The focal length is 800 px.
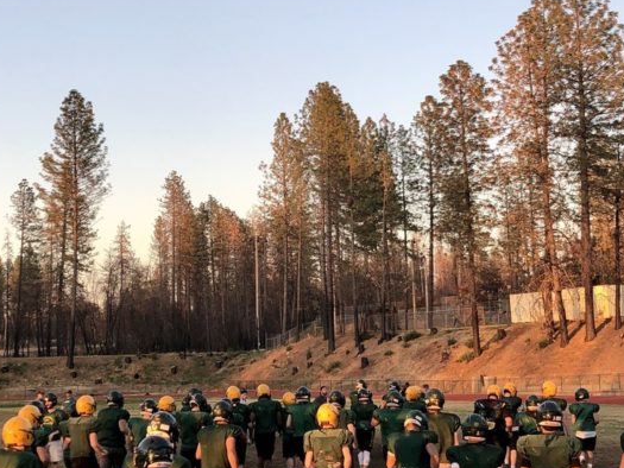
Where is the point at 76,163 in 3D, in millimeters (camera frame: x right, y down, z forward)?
(-20617, -6193, 69527)

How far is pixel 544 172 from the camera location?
50.7 meters

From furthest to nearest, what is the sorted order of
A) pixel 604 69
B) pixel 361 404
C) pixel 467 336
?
pixel 467 336 → pixel 604 69 → pixel 361 404

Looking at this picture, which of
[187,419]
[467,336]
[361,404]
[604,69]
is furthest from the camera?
[467,336]

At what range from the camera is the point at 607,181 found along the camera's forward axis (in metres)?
50.7

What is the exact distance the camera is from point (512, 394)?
19.3m

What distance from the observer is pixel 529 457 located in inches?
386

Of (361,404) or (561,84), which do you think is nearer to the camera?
(361,404)

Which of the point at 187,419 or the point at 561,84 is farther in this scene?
the point at 561,84

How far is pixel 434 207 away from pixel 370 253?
7.98 metres

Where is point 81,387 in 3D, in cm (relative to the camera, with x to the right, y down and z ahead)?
(-1850, 1233, 6394)

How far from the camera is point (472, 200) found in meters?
56.5

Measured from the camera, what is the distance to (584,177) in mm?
50758

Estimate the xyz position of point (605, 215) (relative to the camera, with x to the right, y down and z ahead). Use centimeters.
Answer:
(1907, -121, 5313)

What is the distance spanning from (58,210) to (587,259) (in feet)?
143

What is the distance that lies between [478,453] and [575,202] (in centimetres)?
4399

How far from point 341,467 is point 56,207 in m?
62.5

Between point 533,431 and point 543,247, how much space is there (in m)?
37.5

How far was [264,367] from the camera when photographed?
70.5 metres

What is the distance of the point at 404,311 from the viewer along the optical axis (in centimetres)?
7155

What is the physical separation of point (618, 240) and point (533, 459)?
47.6 m

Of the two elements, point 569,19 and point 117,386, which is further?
point 117,386

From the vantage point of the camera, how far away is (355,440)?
1889 centimetres
